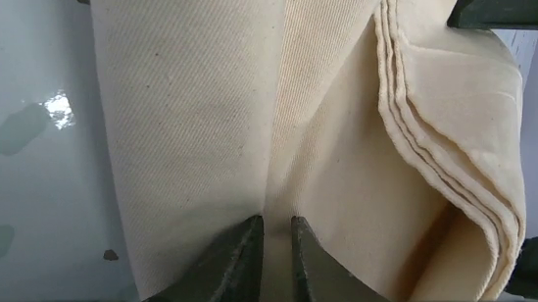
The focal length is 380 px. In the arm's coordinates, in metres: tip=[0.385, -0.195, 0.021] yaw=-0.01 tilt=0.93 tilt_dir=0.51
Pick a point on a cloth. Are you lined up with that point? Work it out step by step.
Cloth: at (286, 75)
Where the gripper would land if it went straight down: (275, 220)
Error right in the image ≈ 0.011 m
Error up in the image ≈ 0.054 m
Image right, in the arm's axes = (cos(yaw), sin(yaw)) = (cos(-0.01), sin(-0.01)) = (1.000, -0.010)
Image up, in the arm's axes = (-sin(yaw), cos(yaw)) = (0.010, 1.000)
Move = error right × image right + error up × image up = 0.011 × (1.000, -0.010) + 0.054 × (0.010, 1.000) = (0.012, 0.054) m
Target = tip + move = (0.385, -0.195) + (0.012, 0.054) = (0.397, -0.141) m
Distance to move = √(0.012² + 0.054²) = 0.055 m
Lined up (within 0.02 m)? 0.055 ≥ 0.02, so no
